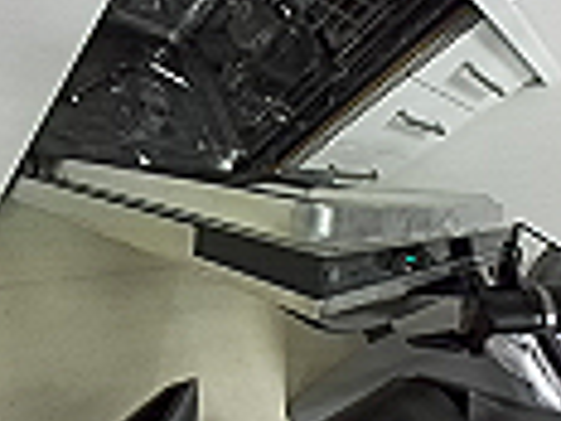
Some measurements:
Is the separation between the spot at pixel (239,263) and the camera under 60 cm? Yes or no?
yes
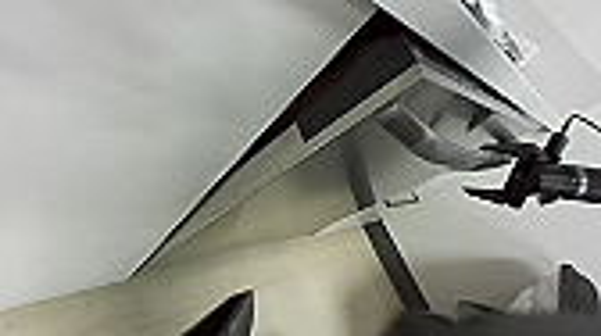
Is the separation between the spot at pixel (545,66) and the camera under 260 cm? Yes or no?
yes
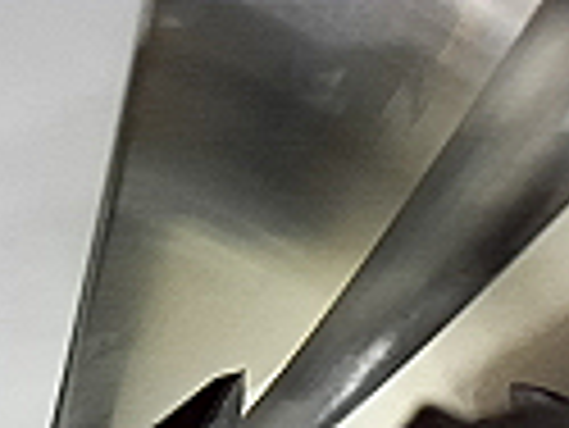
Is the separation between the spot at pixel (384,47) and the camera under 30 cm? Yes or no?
yes
